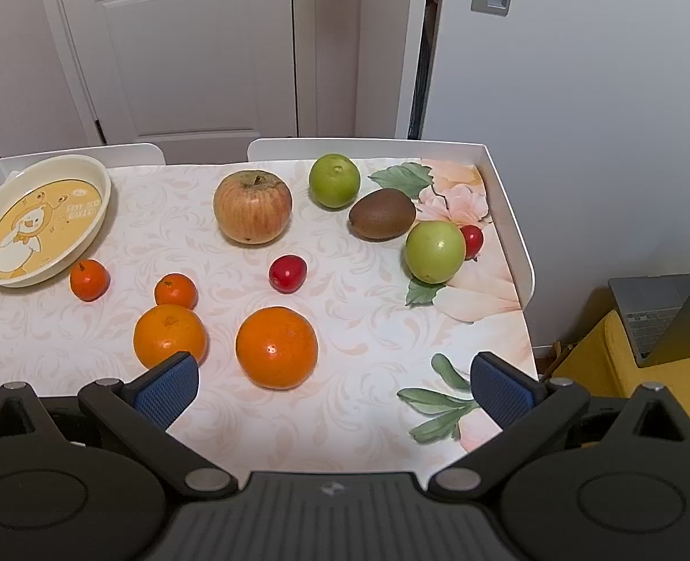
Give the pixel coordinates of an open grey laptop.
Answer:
[685,315]

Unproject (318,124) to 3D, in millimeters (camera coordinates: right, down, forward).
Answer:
(-90, -540, 1411)

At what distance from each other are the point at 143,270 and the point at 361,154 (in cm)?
26.6

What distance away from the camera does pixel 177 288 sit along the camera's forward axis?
0.339 metres

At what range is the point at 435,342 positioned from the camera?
34.9 cm

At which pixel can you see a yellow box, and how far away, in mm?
(605, 361), 748 mm

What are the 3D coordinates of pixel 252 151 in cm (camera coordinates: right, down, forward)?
(-10.4, -14.6, 45.8)

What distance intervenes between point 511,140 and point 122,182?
1.693 feet

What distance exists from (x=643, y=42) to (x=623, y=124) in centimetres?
14.1

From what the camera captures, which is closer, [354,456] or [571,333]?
[354,456]

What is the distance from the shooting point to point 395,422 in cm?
30.8

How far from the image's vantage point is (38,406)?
70 mm

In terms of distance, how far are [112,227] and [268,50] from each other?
1.002 meters

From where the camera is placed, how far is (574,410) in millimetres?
76

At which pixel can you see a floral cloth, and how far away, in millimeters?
(359, 418), 310 millimeters

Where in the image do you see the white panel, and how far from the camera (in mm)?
(611, 74), 443 mm

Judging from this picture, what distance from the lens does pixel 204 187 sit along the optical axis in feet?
1.475

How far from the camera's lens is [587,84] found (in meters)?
0.460

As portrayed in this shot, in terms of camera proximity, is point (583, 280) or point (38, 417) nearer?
point (38, 417)

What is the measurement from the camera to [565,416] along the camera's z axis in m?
0.074

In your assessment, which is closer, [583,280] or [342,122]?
[583,280]
